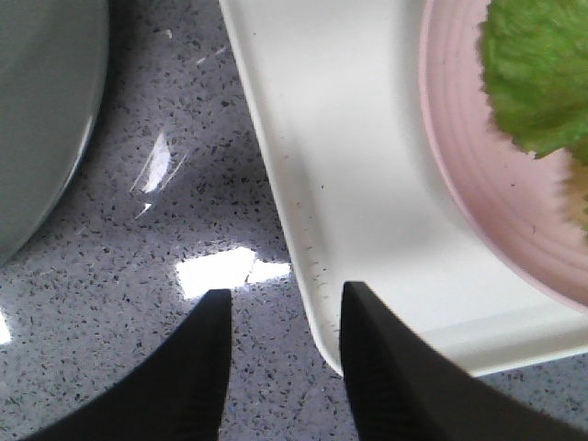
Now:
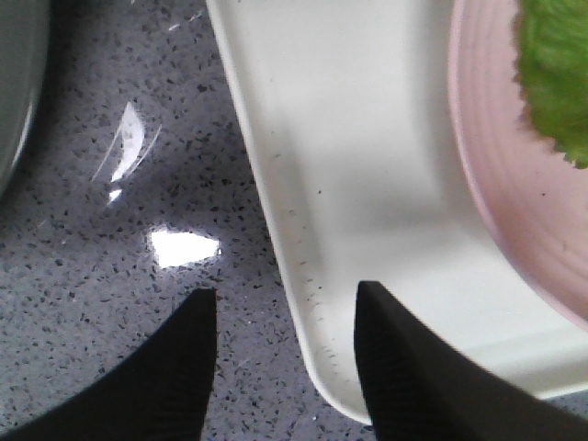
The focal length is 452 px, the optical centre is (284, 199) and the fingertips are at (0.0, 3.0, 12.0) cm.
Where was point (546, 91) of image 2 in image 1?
[507, 97]
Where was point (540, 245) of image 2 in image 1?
[513, 230]
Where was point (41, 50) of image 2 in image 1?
[101, 78]
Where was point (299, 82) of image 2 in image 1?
[303, 95]
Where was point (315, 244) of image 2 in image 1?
[319, 232]
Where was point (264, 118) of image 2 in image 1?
[275, 126]
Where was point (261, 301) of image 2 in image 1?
[274, 283]
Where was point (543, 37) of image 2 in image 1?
[502, 54]
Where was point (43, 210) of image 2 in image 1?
[95, 206]
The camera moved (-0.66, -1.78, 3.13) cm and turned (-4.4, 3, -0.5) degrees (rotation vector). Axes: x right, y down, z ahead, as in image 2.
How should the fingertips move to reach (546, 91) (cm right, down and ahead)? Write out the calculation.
In image 1: (507, 97)
Lens distortion: small
Corrected for the turn = (507, 97) rotated by (4.4, -3, 0.5) degrees = (483, 65)
Disparity in x = 483 − 546 = -63 px
Pixels from centre = 483 − 284 = 199 px
Depth = (focal length × move right − pixels from centre × move ahead) ÷ disparity = (452 × (-0.66) − 199 × 3.13) ÷ (-63) = (-298.32 − 622.87) ÷ (-63) = -921.19 ÷ (-63) = 14.6 cm
Right of the camera = (x − centre x) × depth ÷ focal length = (546 − 284) × 14.6 ÷ 452 = 8.5 cm
Down from the camera = (y − centre y) × depth ÷ focal length = (91 − 199) × 14.6 ÷ 452 = -3.5 cm
From the fingertips = (right, down, depth) − fingertips = (8.5, -3.5, 14.6) − (0.0, 3.0, 12.0) = (8.5, -6.5, 2.6) cm
Is that point where the fingertips would close? no
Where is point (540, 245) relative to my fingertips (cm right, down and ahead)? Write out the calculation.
In image 1: (513, 230)
Lens distortion: small
Corrected for the turn = (513, 230) rotated by (4.4, -3, 0.5) degrees = (483, 197)
Disparity in x = 483 − 540 = -57 px
Pixels from centre = 483 − 284 = 199 px
Depth = (focal length × move right − pixels from centre × move ahead) ÷ disparity = (452 × (-0.66) − 199 × 3.13) ÷ (-57) = (-298.32 − 622.87) ÷ (-57) = -921.19 ÷ (-57) = 16.2 cm
Right of the camera = (x − centre x) × depth ÷ focal length = (540 − 284) × 16.2 ÷ 452 = 9.2 cm
Down from the camera = (y − centre y) × depth ÷ focal length = (245 − 199) × 16.2 ÷ 452 = 1.6 cm
From the fingertips = (right, down, depth) − fingertips = (9.2, 1.6, 16.2) − (0.0, 3.0, 12.0) = (9.2, -1.4, 4.2) cm
Is that point where the fingertips would close? no
